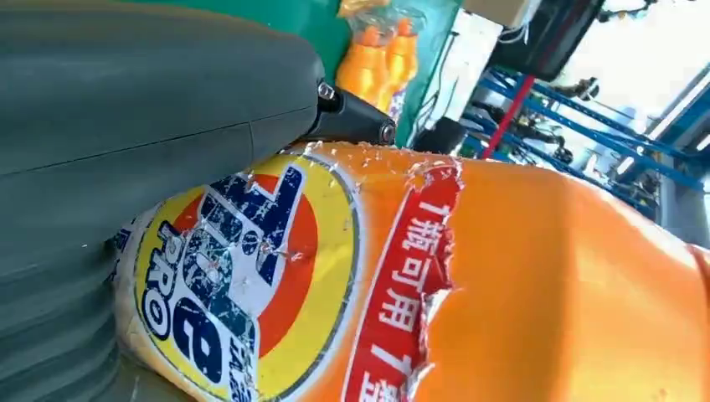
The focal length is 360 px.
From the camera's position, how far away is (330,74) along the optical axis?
479 millimetres
